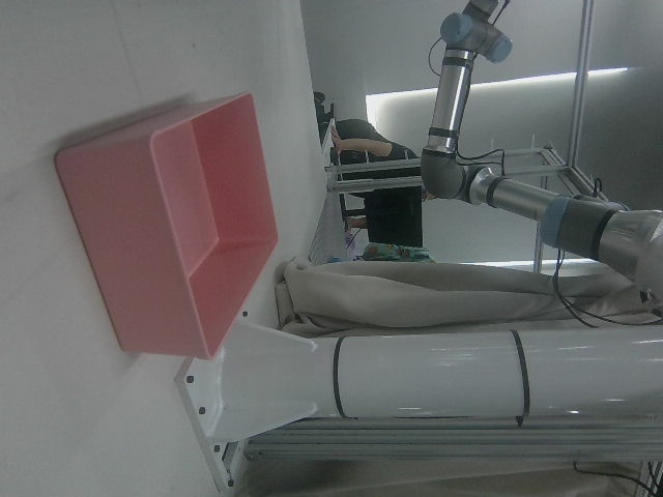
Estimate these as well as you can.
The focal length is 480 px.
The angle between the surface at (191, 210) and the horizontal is 1°.
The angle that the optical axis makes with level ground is 9°.
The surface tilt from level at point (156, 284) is 86°.
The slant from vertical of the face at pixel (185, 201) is 90°.
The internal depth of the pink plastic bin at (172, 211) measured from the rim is 4in.
